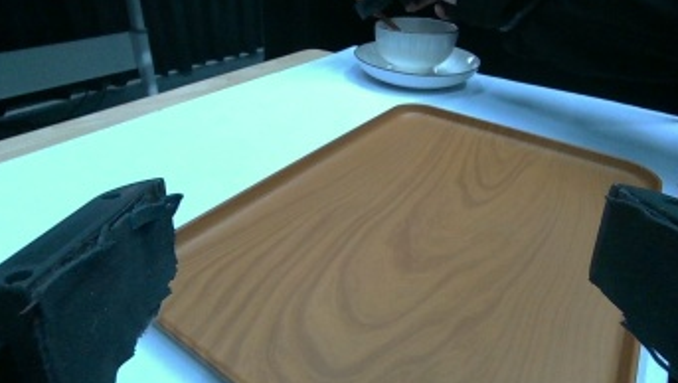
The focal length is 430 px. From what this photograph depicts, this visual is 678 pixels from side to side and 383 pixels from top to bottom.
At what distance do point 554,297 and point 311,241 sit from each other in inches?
6.28

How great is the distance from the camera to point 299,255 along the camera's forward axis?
0.947 feet

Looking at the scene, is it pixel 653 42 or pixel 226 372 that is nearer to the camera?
pixel 226 372

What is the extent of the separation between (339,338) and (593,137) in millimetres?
401

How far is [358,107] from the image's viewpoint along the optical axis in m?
0.520

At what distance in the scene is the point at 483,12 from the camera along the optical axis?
49.2cm

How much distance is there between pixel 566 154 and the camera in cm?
42.3

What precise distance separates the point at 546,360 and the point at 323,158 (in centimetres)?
24.3

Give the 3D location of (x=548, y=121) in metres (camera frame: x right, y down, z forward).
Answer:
(0.250, -0.084, 0.507)

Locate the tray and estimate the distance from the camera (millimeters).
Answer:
(418, 241), 305 millimeters

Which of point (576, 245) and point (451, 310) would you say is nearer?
point (451, 310)

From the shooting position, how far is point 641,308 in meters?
0.078

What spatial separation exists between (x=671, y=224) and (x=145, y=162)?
1.297ft

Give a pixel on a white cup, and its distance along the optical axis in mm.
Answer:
(416, 42), 564 mm

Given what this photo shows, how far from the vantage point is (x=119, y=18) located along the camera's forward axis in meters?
1.996

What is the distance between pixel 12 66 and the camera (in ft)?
5.000

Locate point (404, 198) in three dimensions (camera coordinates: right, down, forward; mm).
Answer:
(53, 6, 351)

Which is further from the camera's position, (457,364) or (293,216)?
(293,216)

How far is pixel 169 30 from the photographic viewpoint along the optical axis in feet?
7.554
